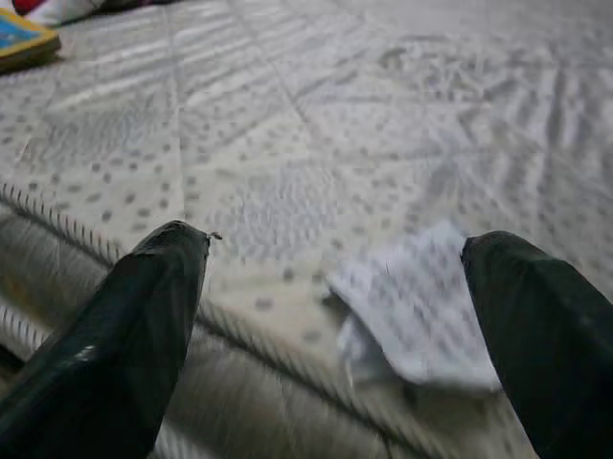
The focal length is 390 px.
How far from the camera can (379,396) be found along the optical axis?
15.7cm

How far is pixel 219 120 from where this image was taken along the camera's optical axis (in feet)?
1.046

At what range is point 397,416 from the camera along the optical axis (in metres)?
0.152

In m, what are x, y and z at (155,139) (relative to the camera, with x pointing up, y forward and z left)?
(0.065, 0.289, 0.111)

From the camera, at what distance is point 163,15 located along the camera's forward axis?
20.92 inches

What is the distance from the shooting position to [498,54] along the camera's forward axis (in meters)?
0.529

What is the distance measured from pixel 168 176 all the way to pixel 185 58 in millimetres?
223

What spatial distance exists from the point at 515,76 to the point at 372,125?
0.833ft

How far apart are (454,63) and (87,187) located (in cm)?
43.8

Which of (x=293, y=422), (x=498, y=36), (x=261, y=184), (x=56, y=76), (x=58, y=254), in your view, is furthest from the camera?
(x=498, y=36)

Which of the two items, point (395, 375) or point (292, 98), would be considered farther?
point (292, 98)

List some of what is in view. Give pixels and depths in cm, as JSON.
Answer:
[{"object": "crumpled white paper", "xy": [418, 306], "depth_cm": 16.4}]

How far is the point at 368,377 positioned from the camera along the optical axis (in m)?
0.162

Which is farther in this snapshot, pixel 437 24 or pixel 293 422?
pixel 437 24

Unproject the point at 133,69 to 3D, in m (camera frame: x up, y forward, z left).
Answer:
(0.156, 0.386, 0.170)

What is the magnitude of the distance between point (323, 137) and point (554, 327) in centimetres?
26.4

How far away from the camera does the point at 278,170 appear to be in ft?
0.887

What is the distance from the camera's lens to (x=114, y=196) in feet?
0.775
